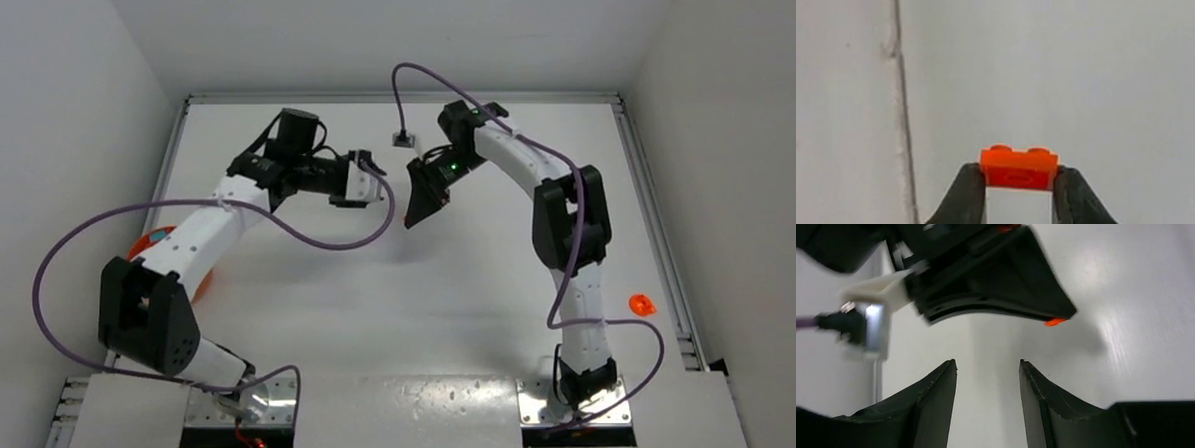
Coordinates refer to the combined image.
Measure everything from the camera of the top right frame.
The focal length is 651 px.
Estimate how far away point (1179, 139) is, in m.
0.276
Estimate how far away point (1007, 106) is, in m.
0.352
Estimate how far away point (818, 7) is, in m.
0.497
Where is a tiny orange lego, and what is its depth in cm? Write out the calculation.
Position in the image: (1019, 167)
Edges: (979, 164), (1056, 170)
Size in the image = √((1056 − 979)² + (170 − 164)²) = 77 px
True size ≈ 1.6 cm
Distance = focal length × true size / size in the image = 651 × 1.6 / 77 = 13.5 cm
